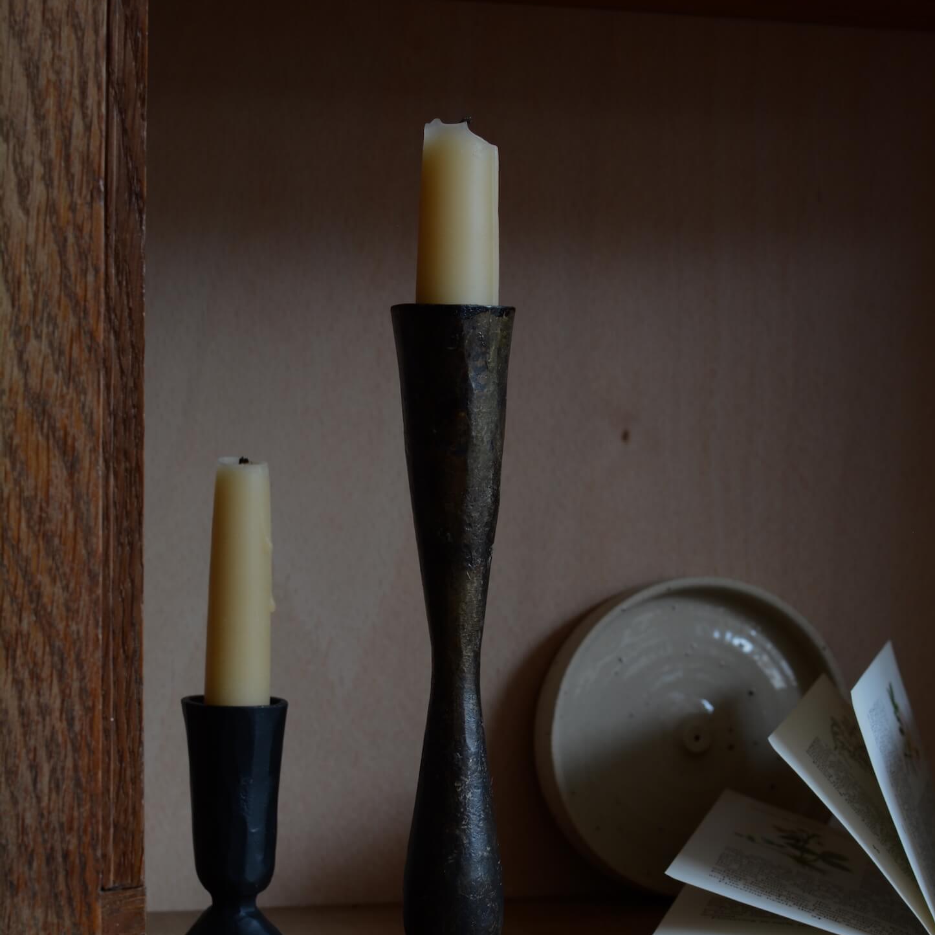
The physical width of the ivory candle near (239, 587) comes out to nineteen millimetres.
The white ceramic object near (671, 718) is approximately one hundred eighteen millimetres in width.
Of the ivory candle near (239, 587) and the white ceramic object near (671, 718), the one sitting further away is the white ceramic object.
